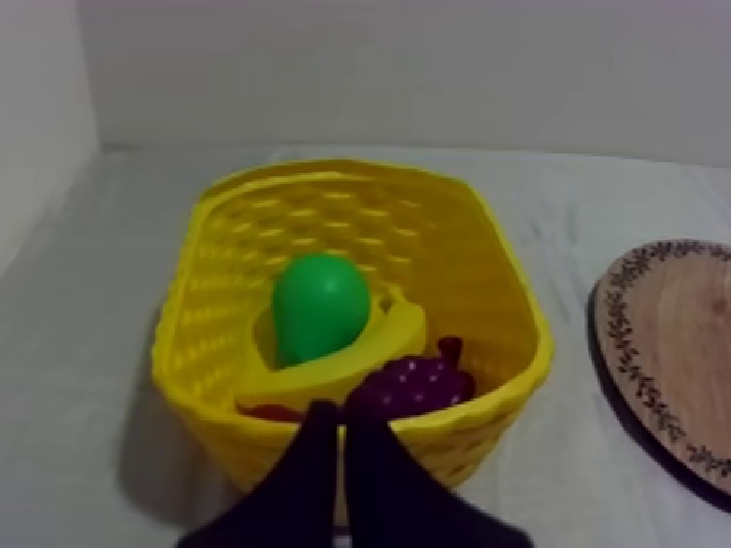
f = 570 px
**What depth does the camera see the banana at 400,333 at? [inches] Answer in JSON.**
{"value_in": 13.9}

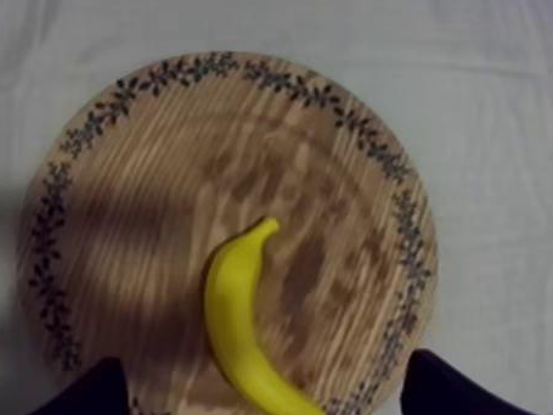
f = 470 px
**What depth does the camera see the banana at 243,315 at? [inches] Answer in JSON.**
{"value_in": 13.8}

